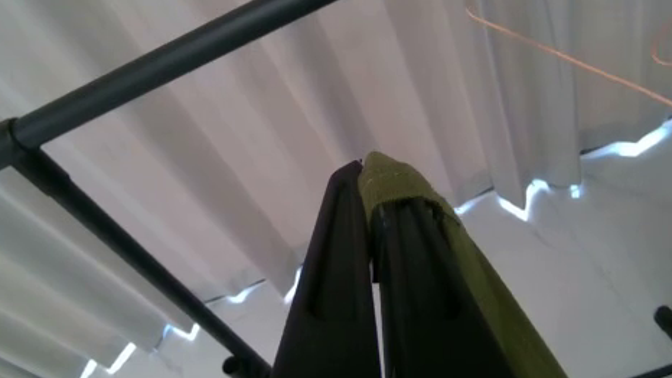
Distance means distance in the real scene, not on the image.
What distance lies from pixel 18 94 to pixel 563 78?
1280 millimetres

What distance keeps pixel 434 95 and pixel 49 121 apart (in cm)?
104.1

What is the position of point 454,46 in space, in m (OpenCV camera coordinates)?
(0.291, -0.347, 1.143)

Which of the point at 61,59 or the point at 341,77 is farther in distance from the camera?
the point at 341,77

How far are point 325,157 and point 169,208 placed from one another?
1.527ft

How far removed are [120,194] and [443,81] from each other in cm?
91.4

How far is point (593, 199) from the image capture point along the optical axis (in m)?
1.38

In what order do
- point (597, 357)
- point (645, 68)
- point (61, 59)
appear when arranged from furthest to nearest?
point (645, 68) > point (597, 357) > point (61, 59)

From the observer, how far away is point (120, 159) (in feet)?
3.84

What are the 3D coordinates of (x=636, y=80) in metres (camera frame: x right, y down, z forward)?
(0.812, -0.294, 1.271)

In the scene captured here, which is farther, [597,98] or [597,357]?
[597,98]

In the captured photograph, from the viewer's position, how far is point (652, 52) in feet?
3.90

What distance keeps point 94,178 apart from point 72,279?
38.0 centimetres

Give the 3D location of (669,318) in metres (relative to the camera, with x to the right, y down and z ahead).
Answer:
(0.759, 0.293, 1.075)

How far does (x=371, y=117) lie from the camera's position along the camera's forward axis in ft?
4.10

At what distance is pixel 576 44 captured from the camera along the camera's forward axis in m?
1.15

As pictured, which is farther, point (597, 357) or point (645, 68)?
point (645, 68)

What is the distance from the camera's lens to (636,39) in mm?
1184

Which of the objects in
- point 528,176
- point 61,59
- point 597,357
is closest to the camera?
point 61,59

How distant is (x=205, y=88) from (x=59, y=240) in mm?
620

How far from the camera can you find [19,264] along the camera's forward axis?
1284 millimetres

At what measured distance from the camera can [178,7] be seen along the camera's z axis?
3.174 feet

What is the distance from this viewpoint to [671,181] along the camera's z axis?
132.6 cm
